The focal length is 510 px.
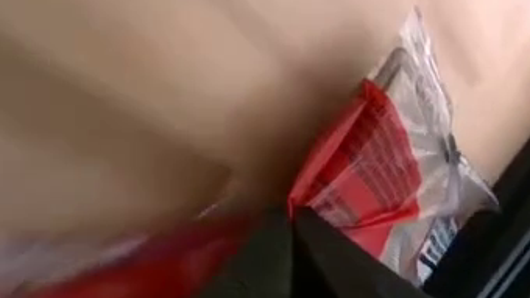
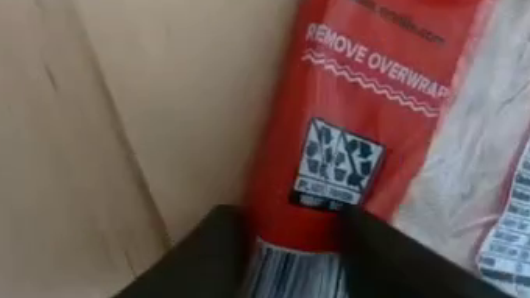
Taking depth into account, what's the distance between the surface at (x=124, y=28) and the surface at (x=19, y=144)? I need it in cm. 3
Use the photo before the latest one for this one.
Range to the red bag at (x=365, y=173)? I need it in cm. 13
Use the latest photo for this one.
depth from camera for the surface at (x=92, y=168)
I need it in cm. 9
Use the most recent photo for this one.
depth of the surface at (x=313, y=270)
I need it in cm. 11
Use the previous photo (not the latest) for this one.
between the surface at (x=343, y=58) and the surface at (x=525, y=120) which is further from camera surface at (x=525, y=120)
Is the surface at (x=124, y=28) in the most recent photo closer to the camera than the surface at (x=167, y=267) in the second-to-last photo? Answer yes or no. yes
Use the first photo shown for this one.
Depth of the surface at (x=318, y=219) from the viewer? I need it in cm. 10
